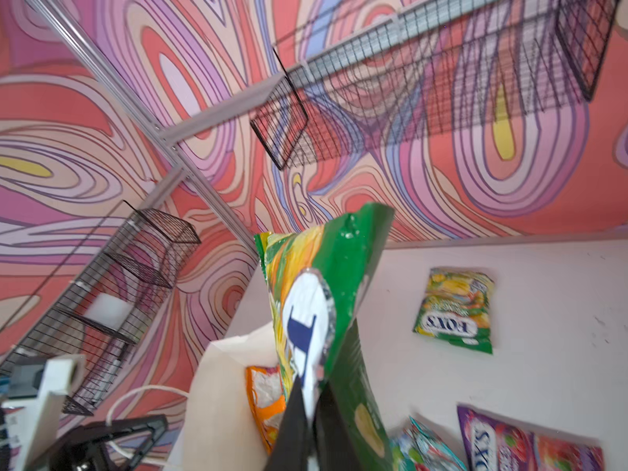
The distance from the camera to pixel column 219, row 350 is 16.6 inches.
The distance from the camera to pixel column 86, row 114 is 22.8 inches.
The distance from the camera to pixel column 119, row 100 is 25.0 inches.
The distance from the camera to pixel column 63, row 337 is 20.0 inches.
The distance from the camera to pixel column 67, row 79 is 21.8 inches.
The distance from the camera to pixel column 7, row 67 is 18.9 inches.
